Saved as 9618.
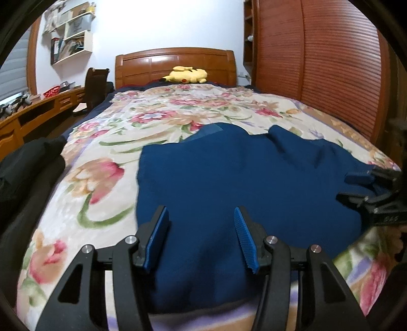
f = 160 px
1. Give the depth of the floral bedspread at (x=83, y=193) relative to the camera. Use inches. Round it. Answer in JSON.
{"answer_in": 9}
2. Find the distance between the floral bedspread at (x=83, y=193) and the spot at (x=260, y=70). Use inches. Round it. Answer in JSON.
{"answer_in": 70}
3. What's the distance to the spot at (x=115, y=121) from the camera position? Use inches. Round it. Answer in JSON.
{"answer_in": 23}
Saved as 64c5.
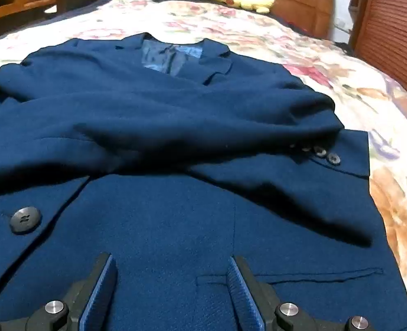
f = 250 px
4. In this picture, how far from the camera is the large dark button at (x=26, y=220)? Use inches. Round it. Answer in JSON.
{"answer_in": 4}
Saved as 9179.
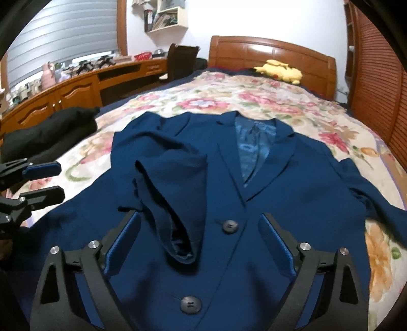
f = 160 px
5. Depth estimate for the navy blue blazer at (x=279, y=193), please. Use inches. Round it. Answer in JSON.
{"answer_in": 8}
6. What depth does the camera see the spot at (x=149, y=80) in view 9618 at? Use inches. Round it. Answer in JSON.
{"answer_in": 58}
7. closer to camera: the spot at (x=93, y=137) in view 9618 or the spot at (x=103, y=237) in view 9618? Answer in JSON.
{"answer": "spot at (x=103, y=237) in view 9618"}
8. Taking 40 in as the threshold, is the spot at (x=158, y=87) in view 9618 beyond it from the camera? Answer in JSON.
{"answer": true}
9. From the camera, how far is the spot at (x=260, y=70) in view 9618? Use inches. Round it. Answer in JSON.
{"answer_in": 53}
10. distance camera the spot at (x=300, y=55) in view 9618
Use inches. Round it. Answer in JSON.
{"answer_in": 30}
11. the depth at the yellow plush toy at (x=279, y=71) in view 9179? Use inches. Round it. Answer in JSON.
{"answer_in": 42}
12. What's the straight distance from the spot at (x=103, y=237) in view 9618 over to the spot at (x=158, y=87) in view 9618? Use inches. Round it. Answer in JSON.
{"answer_in": 58}
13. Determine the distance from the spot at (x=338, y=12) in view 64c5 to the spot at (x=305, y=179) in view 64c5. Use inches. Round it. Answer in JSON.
{"answer_in": 77}
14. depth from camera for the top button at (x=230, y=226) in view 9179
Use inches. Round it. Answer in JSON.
{"answer_in": 7}
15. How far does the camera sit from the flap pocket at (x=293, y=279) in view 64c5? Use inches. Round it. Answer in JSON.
{"answer_in": 5}
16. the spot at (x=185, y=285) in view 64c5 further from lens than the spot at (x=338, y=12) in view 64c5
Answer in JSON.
{"answer": false}
